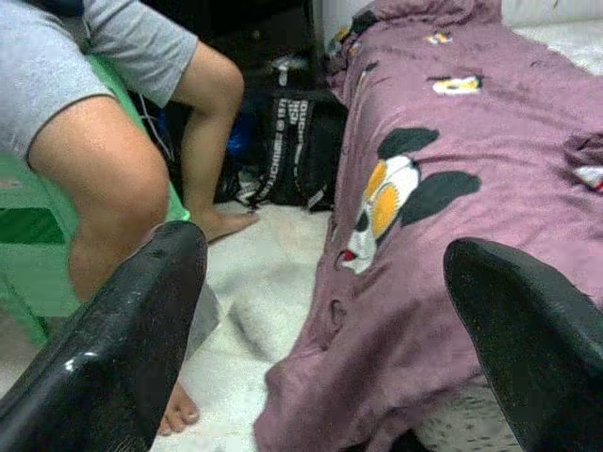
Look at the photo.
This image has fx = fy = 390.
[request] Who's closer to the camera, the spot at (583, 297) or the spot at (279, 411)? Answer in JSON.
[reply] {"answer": "spot at (583, 297)"}
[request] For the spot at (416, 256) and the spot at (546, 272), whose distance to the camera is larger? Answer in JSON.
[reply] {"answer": "spot at (416, 256)"}
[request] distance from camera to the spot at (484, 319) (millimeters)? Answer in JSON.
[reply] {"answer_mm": 86}
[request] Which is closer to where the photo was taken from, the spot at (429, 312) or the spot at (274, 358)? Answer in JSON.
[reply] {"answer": "spot at (429, 312)"}
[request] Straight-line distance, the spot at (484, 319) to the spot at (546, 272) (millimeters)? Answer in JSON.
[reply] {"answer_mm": 18}
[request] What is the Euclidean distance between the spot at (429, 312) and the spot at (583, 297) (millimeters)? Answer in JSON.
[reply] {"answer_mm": 281}
